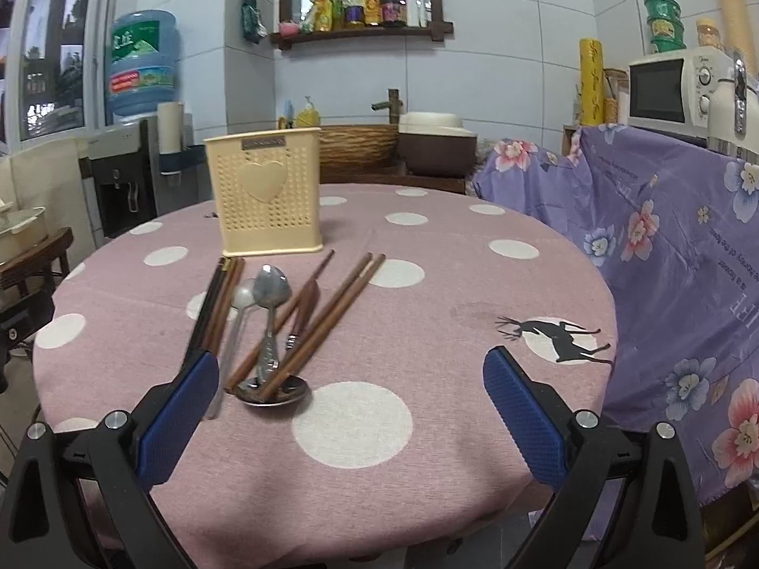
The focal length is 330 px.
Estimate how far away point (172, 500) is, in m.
0.12
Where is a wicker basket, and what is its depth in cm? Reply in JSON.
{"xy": [344, 146], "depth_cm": 98.6}
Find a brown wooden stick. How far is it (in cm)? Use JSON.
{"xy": [326, 322], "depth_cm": 27.4}
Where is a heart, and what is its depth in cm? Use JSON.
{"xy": [261, 182], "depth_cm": 38.4}
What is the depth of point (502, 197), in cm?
84.1
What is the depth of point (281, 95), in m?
1.37
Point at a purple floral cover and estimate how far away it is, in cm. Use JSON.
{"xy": [606, 201], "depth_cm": 78.9}
